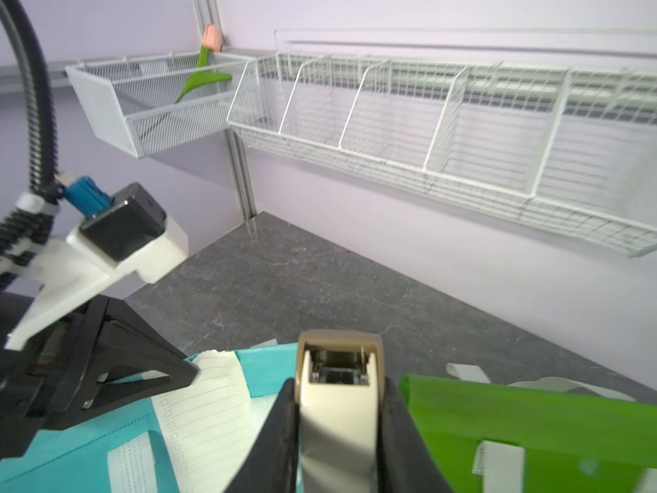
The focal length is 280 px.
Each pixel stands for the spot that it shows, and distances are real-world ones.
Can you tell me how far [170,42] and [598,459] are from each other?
2.618 ft

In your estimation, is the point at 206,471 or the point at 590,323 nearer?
the point at 206,471

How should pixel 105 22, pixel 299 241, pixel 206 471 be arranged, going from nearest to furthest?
pixel 206 471, pixel 105 22, pixel 299 241

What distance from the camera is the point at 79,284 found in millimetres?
142

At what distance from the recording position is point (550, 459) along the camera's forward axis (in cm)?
19.0

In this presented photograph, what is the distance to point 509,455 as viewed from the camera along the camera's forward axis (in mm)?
193

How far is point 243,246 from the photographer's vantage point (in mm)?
714

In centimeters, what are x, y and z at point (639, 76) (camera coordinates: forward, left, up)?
(29.0, -34.0, 17.4)

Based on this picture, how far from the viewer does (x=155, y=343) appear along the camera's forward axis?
19.9cm

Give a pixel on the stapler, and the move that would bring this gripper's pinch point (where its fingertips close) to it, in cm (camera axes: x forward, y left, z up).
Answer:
(338,410), offset (-2.0, -0.1, 0.6)

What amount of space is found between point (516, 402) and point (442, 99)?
380 millimetres

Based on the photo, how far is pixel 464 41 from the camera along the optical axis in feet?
1.21

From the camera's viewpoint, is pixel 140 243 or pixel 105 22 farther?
pixel 105 22

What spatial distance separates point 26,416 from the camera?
135mm

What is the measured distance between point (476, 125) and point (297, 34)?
1.151 feet

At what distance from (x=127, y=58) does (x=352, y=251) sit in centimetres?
56.2

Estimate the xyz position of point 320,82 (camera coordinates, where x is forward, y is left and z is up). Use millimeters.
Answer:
(509, 14, 286)

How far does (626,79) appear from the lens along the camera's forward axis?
29.7cm
